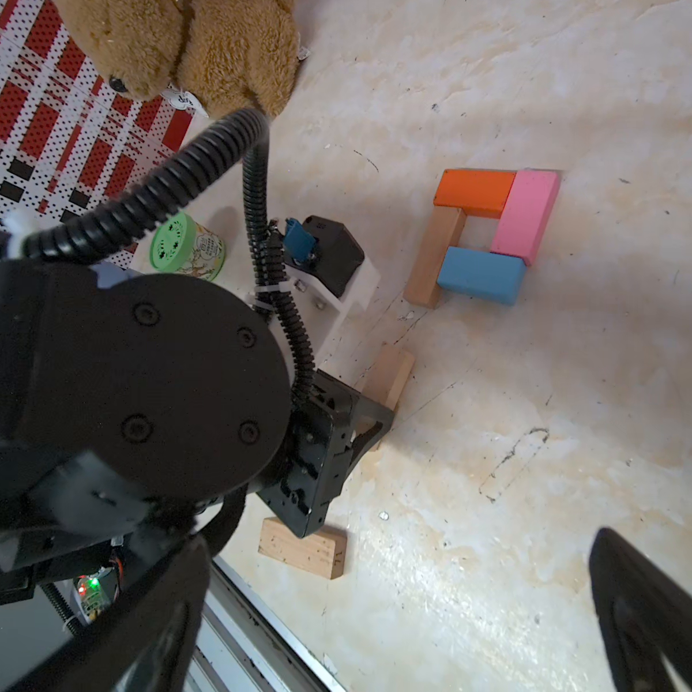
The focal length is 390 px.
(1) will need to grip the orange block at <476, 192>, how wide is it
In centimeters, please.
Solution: 3.3 cm.
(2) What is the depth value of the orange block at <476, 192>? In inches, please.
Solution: 11.6 in.
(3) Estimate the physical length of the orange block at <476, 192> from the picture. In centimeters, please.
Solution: 5.8 cm.
